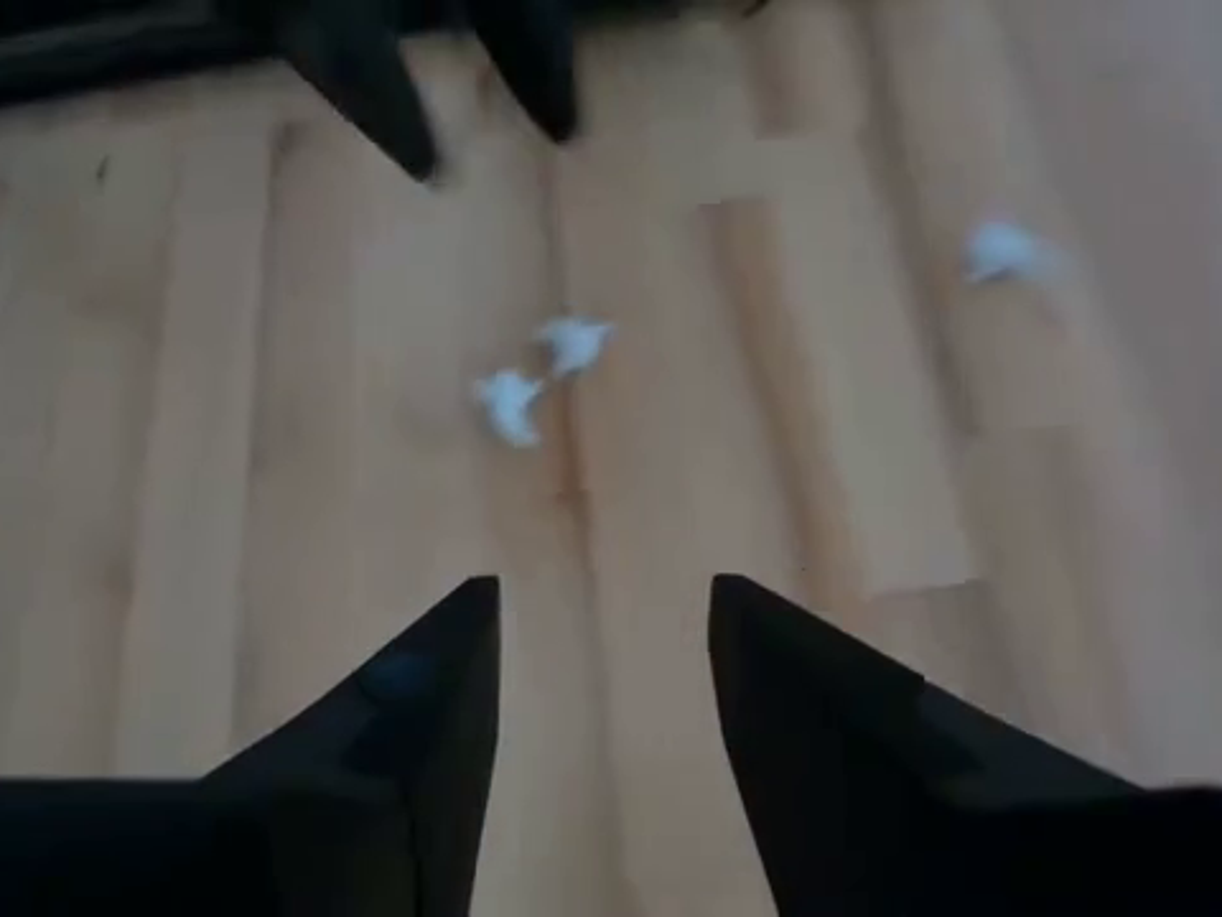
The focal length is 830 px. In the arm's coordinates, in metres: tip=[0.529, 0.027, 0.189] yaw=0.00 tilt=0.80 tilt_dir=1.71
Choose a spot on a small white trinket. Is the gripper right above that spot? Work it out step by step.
Small white trinket: at (507, 390)
Spot straight below the gripper: (635, 745)
Gap right in the picture: about -0.043 m
Gap up in the picture: about 0.137 m
Picture right, in the arm's axes = (cos(yaw), sin(yaw)) = (cos(0.00), sin(0.00)) = (1.000, 0.000)
Picture up, in the arm's axes = (-sin(yaw), cos(yaw)) = (0.000, 1.000)
Move = gap right * picture right + gap up * picture up = -0.043 * (1.000, 0.000) + 0.137 * (0.000, 1.000) = (-0.043, 0.137) m
Goal = tip + move = (0.529, 0.027) + (-0.043, 0.137) = (0.486, 0.164) m
Distance to move = sqrt((-0.043)^2 + 0.137^2) = 0.144 m
Lined up (within 0.02 m)? 0.144 >= 0.02, so no
